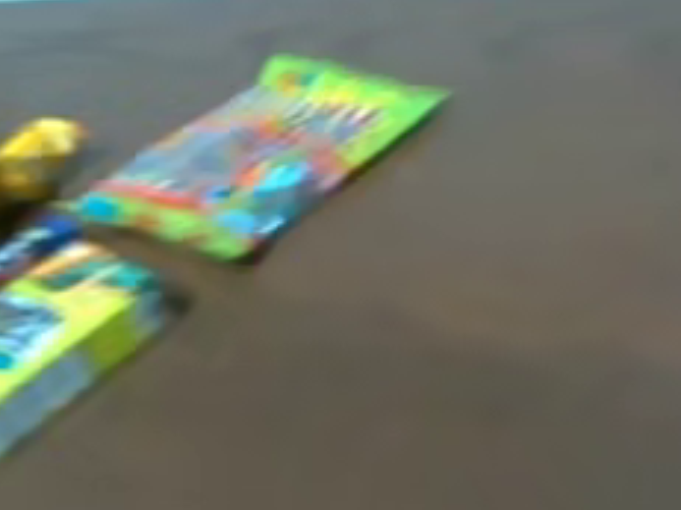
Operator: What is the range offset of the spot at (293, 190) behind the spot at (405, 349) (centimetres)? Reply in plain English.
Robot: Depth difference is 9 cm.
Operator: What is the range offset of the spot at (169, 281) behind the spot at (393, 423) (centimetres)? Reply in plain English.
Robot: Depth difference is 11 cm.
Operator: What is the range offset of the spot at (635, 216) behind the spot at (667, 352) (centimetres)? Reply in plain English.
Robot: Depth difference is 7 cm.
